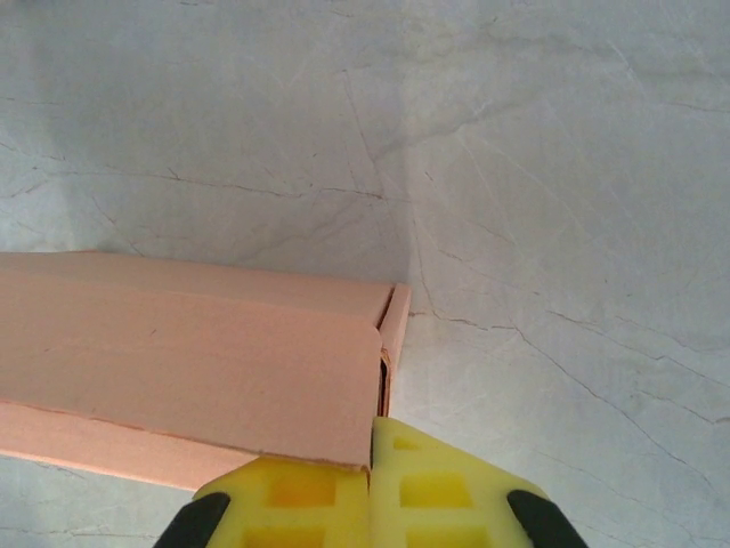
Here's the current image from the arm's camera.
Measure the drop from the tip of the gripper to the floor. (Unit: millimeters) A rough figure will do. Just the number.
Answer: 110
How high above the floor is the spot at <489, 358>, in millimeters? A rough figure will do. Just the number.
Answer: 0
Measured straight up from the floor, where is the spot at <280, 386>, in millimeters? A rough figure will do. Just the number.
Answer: 123
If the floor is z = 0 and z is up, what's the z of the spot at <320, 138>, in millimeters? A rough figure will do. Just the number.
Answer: 0
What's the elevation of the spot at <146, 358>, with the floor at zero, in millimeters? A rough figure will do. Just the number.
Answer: 123
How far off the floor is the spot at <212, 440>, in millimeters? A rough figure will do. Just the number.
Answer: 135
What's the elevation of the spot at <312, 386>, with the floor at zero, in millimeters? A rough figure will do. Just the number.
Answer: 122
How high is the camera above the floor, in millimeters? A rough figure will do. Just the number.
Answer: 200
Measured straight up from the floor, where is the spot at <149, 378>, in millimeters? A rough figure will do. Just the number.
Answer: 127
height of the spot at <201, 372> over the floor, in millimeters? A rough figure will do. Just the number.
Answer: 124
